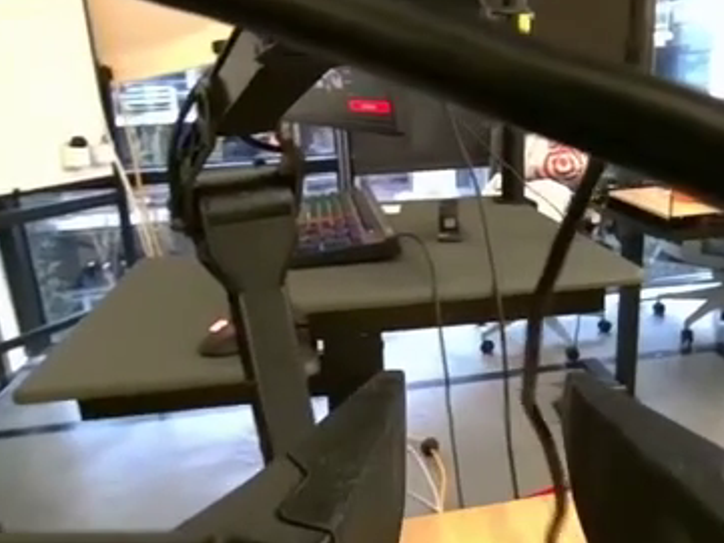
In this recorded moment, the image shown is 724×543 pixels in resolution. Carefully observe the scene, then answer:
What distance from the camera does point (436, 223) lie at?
3.547ft

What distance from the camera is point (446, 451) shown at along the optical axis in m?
2.20

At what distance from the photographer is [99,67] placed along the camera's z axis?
9.071 ft

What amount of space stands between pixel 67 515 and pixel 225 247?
1.92 meters

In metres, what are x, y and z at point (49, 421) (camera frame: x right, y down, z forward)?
(-1.210, 0.589, 2.633)

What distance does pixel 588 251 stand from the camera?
2.990ft

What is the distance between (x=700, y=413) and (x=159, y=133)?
8.353 feet

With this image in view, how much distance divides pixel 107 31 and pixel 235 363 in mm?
2484

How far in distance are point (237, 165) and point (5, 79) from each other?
2.44 m

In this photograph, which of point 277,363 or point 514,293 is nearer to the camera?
point 277,363

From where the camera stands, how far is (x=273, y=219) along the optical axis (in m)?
0.47

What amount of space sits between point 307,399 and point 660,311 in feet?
10.36

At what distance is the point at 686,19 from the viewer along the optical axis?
3330 millimetres

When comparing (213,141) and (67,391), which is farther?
(67,391)

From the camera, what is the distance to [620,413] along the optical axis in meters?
0.08

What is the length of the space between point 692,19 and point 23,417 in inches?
146.58

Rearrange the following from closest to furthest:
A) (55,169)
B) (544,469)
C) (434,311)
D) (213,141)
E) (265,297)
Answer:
(213,141)
(265,297)
(434,311)
(544,469)
(55,169)

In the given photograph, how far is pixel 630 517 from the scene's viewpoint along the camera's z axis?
7.5cm

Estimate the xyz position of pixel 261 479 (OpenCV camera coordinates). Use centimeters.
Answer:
(-1.0, 2.2, 6.9)

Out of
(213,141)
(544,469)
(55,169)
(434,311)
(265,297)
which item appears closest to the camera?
(213,141)

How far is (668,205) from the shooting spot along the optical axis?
6.516ft

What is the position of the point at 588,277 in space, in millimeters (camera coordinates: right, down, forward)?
(294, 8, 814)

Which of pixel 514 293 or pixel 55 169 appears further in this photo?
pixel 55 169
